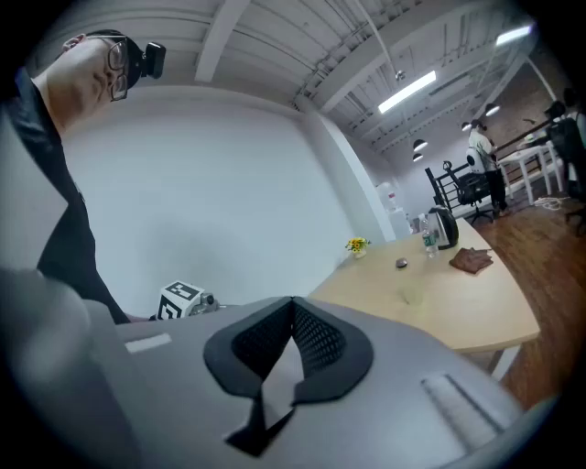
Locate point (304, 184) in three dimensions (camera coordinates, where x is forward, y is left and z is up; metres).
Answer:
(1.228, -0.096, 0.421)

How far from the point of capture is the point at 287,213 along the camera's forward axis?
39.67 inches

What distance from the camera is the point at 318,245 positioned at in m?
1.089

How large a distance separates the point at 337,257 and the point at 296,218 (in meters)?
0.514

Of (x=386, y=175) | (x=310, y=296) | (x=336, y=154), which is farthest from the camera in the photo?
(x=386, y=175)

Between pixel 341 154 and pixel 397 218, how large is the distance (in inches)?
48.98

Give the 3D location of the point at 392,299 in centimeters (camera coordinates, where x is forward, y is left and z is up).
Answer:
(45.6, -39.8, -27.8)

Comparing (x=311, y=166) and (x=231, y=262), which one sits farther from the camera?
(x=311, y=166)

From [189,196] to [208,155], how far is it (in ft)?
1.117

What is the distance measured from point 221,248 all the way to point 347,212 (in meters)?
1.334

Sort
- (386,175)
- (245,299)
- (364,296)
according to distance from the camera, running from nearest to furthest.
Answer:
(364,296)
(245,299)
(386,175)

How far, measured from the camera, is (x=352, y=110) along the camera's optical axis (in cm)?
219.6

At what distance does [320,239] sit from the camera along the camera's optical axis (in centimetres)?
112.1

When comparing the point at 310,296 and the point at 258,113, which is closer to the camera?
the point at 310,296

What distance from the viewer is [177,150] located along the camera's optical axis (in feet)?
2.145

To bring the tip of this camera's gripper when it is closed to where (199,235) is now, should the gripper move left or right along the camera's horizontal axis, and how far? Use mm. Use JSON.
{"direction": "left", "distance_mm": 482}

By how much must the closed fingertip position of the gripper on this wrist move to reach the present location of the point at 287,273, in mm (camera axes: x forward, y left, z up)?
(753, 37, -221)

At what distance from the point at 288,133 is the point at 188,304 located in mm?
1720

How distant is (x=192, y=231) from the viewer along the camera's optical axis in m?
0.620

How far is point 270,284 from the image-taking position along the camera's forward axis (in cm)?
77.5

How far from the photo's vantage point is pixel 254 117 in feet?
3.757

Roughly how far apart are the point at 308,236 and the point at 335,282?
0.391 metres

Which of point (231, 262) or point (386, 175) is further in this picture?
point (386, 175)

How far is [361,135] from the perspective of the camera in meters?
2.843

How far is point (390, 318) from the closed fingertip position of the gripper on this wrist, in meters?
0.497

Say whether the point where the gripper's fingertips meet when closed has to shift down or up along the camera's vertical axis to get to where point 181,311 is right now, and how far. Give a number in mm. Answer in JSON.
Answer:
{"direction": "down", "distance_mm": 72}

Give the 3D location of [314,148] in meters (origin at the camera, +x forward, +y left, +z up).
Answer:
(1.577, -0.258, 1.022)
